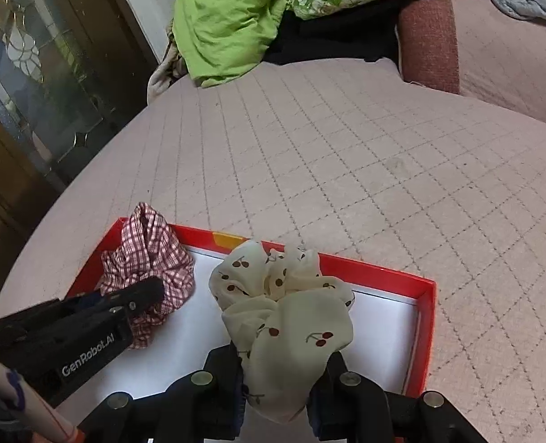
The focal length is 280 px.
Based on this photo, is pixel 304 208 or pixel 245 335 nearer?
pixel 245 335

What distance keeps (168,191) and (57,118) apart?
707mm

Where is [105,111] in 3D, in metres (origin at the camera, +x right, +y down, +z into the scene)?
(-0.567, -0.396, 0.770)

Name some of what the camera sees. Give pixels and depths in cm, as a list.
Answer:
- plaid scrunchie [150,262]: 17.2 cm

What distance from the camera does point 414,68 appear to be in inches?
14.71

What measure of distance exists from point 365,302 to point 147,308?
0.448 ft

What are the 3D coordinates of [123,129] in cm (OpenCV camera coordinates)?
(-32.7, -21.3, 52.7)

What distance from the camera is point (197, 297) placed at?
0.610ft

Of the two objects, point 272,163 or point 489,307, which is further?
point 272,163

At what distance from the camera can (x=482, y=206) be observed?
0.608ft

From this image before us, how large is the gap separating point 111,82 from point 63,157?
0.303 m

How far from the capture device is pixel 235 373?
0.078 metres

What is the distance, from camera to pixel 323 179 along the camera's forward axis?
0.246 m

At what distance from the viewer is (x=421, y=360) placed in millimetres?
109

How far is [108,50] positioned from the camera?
0.693 meters

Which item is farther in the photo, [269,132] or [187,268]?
[269,132]

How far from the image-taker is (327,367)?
80mm

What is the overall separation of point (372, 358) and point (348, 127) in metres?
0.248
